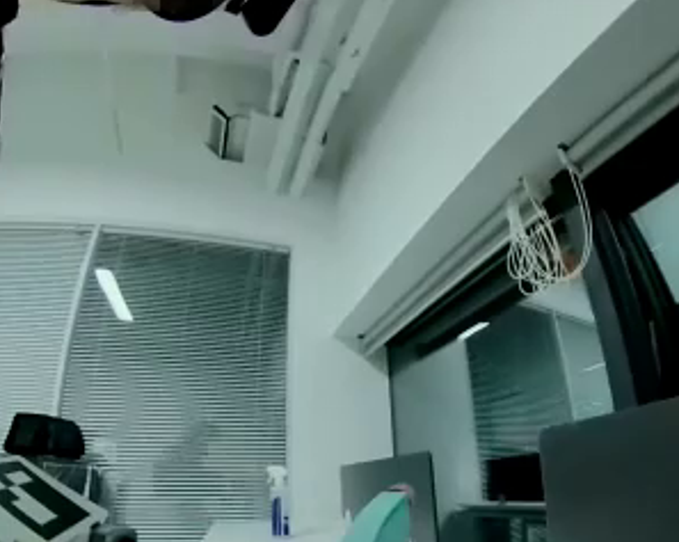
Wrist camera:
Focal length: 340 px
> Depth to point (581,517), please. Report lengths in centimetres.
30.9 centimetres, roughly.
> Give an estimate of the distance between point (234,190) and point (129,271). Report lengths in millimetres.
Just about 850 millimetres.
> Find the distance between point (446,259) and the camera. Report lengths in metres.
1.320 metres, roughly.
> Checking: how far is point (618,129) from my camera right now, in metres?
Its depth is about 0.744 metres.
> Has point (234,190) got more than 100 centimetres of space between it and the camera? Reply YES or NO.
YES
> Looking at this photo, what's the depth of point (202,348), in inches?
About 68.1 inches from the camera.
